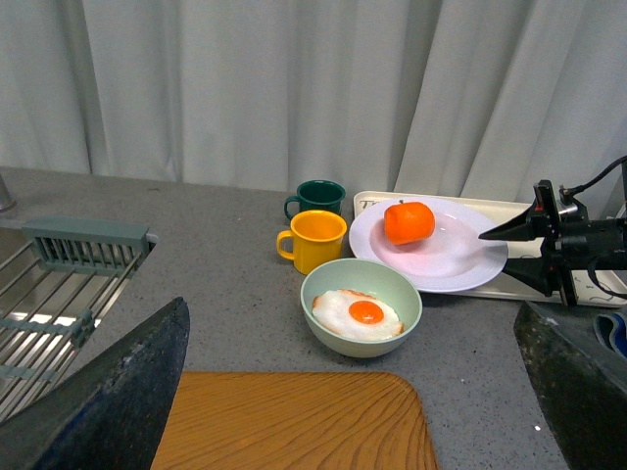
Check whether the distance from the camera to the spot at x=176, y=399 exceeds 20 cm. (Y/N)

Y

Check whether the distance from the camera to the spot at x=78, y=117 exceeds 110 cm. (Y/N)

N

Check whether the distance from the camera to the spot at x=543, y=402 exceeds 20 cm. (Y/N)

N

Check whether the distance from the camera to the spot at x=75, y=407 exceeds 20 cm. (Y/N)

N

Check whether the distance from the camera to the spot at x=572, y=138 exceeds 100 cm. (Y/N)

N

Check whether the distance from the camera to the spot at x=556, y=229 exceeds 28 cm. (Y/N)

Y

